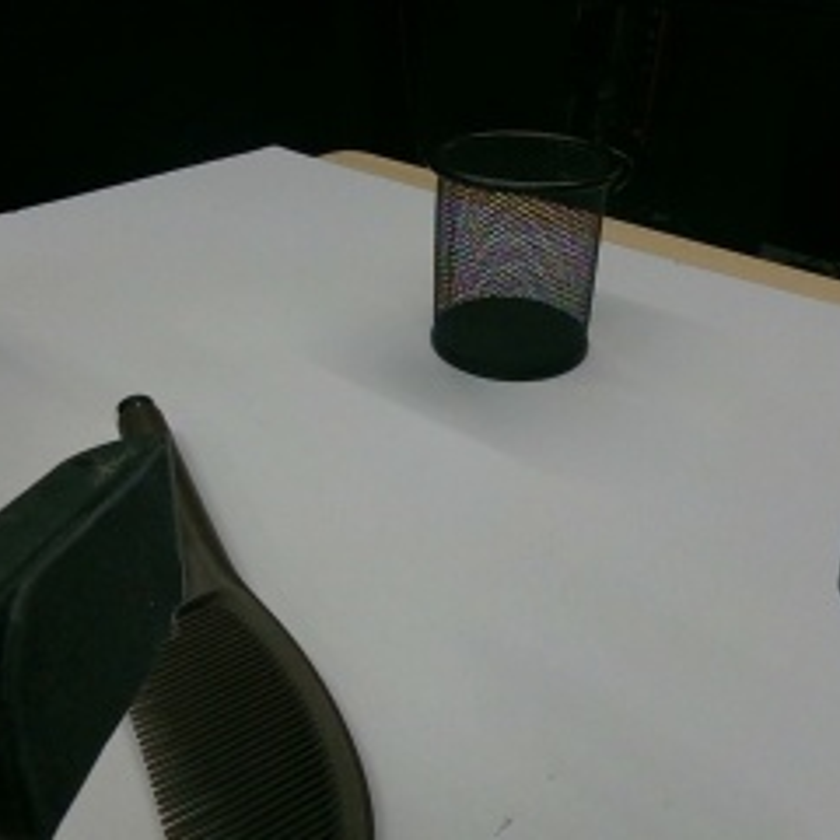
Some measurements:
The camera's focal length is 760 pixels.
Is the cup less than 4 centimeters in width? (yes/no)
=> no
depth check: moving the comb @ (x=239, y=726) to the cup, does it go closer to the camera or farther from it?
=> farther
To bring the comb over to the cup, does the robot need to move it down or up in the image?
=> up
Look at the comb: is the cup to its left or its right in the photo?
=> right
